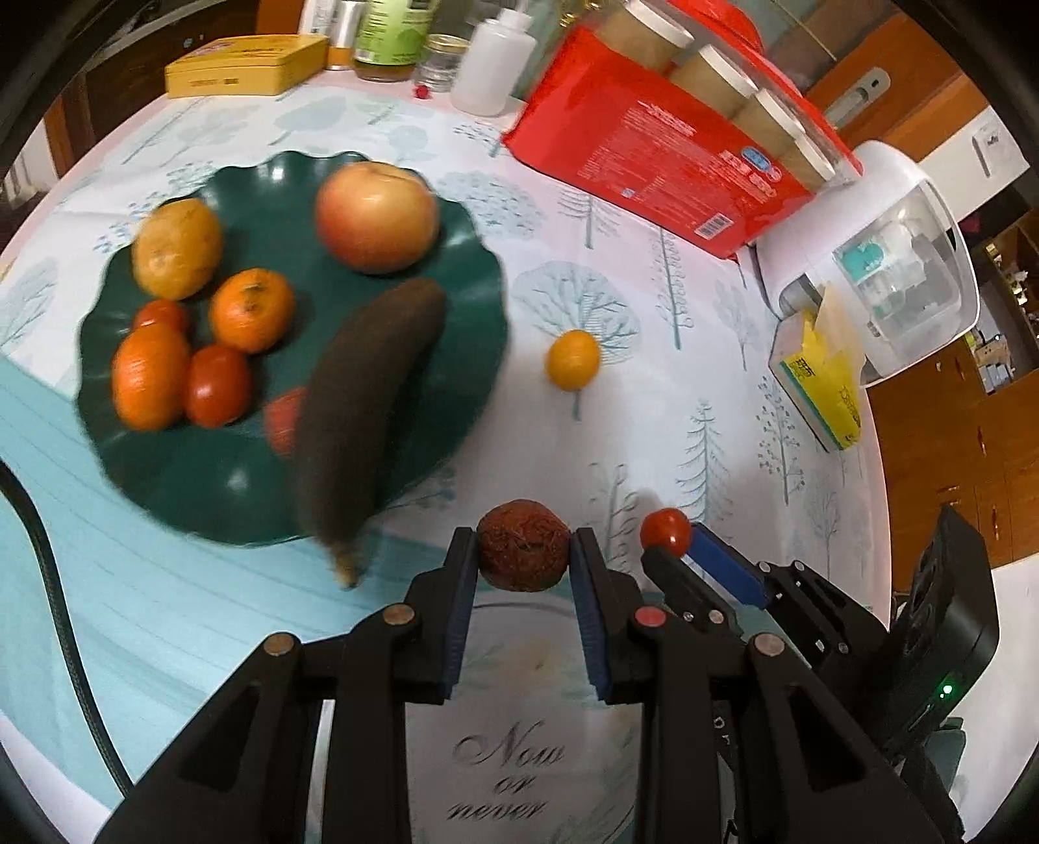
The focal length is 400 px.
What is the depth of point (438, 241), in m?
0.219
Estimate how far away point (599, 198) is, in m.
0.330
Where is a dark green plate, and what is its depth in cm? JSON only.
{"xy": [195, 481], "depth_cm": 13.0}
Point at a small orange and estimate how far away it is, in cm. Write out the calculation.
Location: (572, 359)
Opposite edges: (556, 386), (591, 333)
Size in pixels = √((591 − 556)² + (386 − 333)²) = 64 px
Real size ≈ 3.6 cm
Depth = focal length × real size ÷ size in pixels = 400 × 3.6 ÷ 64 = 22.5 cm
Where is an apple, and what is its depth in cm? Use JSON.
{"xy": [375, 215], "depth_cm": 15.8}
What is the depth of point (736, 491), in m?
0.271
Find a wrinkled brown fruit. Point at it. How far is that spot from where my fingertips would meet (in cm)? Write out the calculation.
Where the fingertips would meet: pixel (516, 544), depth ≈ 13.1 cm
Wrinkled brown fruit: pixel (523, 544), depth ≈ 11.7 cm
Ahead = object depth − fingertip depth = 11.7 − 13.1 = -1.4 cm
Right of the fingertips ≈ 0.2 cm
Down from the fingertips ≈ -0.4 cm
Straight-line distance = √(ahead² + right² + down²) = √((-1.4)² + 0.2² + (-0.4)²) = 1.5 cm
